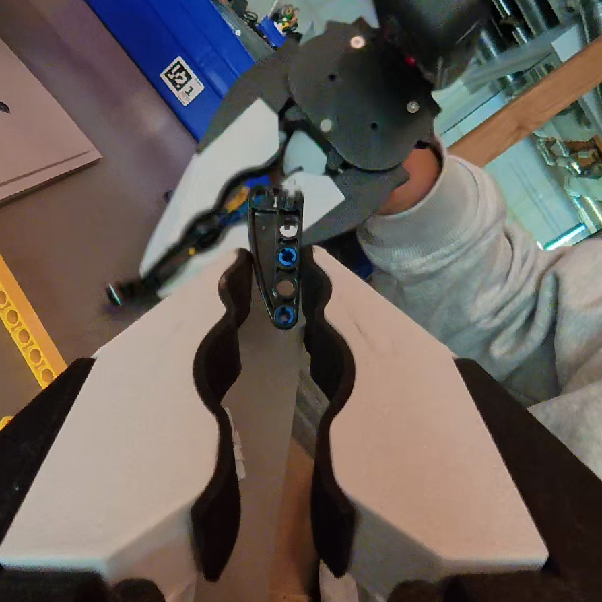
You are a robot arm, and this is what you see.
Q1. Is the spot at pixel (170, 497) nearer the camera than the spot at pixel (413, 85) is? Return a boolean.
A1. True

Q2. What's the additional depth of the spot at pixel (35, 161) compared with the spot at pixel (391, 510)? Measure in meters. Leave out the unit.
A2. 0.191

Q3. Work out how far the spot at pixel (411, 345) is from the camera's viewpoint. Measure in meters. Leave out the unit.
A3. 0.100

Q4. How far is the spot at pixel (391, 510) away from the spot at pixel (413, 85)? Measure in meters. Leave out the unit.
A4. 0.235

